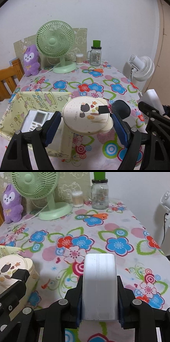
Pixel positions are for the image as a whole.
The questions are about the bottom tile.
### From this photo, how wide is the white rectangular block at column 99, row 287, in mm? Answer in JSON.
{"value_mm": 27}

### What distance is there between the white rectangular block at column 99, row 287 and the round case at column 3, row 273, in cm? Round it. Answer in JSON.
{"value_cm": 13}

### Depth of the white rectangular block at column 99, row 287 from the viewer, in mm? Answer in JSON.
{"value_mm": 87}

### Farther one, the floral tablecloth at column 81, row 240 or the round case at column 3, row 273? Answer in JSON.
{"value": "floral tablecloth"}

